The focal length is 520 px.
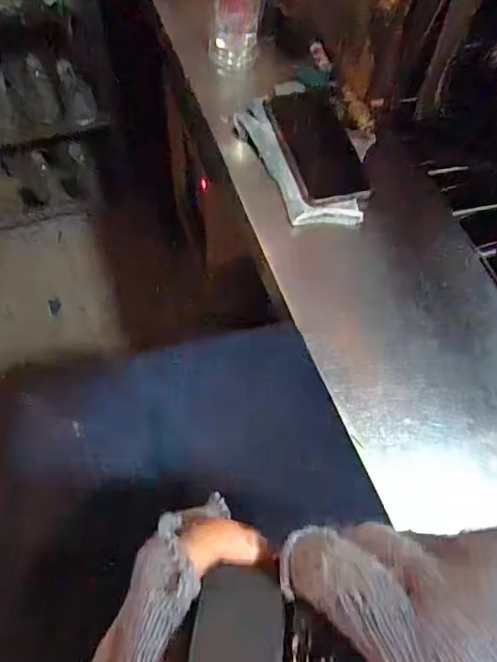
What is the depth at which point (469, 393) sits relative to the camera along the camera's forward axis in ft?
1.619

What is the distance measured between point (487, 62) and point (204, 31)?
0.349 meters

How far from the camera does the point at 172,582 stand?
17.8 centimetres

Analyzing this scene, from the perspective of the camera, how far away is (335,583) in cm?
16.9

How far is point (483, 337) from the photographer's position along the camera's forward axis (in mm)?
527

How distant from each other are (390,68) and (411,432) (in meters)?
0.413

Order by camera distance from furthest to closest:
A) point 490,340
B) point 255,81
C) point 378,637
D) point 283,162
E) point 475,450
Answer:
point 255,81
point 283,162
point 490,340
point 475,450
point 378,637

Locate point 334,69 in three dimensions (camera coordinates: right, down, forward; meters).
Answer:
(0.108, -0.329, 0.649)

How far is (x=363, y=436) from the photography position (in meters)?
0.468

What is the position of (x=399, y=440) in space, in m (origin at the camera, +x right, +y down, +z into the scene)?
(0.137, 0.100, 0.469)

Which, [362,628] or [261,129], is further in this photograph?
[261,129]

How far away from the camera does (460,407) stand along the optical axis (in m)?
0.486

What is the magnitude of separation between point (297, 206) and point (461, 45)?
0.857ft

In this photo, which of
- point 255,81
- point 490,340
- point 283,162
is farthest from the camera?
point 255,81

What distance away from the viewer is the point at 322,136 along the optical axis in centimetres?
61.5

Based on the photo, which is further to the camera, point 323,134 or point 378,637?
point 323,134

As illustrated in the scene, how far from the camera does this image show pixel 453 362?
51.7cm

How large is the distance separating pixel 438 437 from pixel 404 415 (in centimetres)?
3.4

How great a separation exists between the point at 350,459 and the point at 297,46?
1.745 feet

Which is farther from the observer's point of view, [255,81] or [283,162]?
[255,81]

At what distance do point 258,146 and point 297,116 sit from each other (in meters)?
0.075

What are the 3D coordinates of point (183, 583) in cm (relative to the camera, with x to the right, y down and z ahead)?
(-2.2, 8.7, 17.7)

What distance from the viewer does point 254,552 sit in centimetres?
19.7
